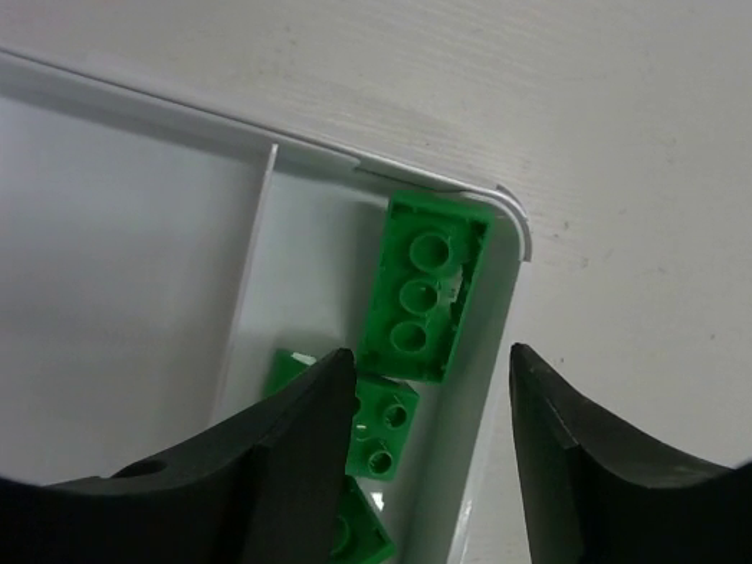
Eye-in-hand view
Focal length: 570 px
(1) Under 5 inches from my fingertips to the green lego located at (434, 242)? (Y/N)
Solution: Y
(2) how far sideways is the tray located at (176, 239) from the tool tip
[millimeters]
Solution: left by 82 millimeters
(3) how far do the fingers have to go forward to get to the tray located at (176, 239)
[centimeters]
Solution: about 5 centimeters
